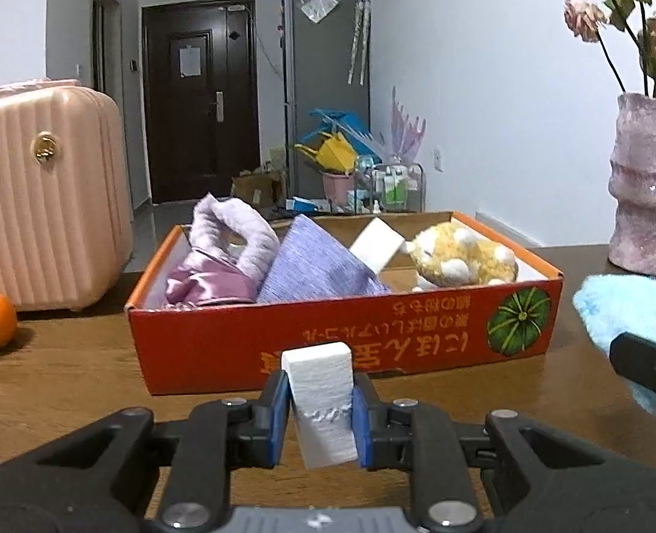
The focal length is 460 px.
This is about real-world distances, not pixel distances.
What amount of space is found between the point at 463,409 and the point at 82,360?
1.021ft

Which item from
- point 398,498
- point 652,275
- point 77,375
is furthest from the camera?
point 652,275

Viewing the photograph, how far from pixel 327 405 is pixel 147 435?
6.8cm

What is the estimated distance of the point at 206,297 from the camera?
1.017ft

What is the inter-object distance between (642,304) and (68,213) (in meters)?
0.45

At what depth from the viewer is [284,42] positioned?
106.48 inches

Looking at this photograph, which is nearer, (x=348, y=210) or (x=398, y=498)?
(x=398, y=498)

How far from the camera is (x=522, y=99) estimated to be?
115.2 cm

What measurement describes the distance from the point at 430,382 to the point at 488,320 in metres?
0.06

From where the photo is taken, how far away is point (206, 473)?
7.1 centimetres

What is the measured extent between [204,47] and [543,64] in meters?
3.98

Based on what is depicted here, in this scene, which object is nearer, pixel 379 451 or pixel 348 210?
pixel 379 451

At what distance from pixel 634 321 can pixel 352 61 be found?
9.668 ft

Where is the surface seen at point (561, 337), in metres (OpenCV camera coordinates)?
(0.213, 0.064, 0.374)

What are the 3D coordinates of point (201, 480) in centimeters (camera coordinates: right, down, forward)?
(-2.1, 3.6, 6.8)

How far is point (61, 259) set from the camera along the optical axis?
39.9 cm

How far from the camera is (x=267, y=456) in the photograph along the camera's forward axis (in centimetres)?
9.8

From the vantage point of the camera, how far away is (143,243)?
3247 mm

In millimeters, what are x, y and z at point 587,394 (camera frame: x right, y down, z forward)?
(195, 95, 293)

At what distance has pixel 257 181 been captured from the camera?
4127 mm

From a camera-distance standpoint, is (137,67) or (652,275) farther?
(137,67)

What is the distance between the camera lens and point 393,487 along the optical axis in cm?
22.7

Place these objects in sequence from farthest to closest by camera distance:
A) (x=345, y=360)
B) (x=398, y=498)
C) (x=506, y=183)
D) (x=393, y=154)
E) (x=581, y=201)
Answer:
(x=393, y=154)
(x=506, y=183)
(x=581, y=201)
(x=398, y=498)
(x=345, y=360)
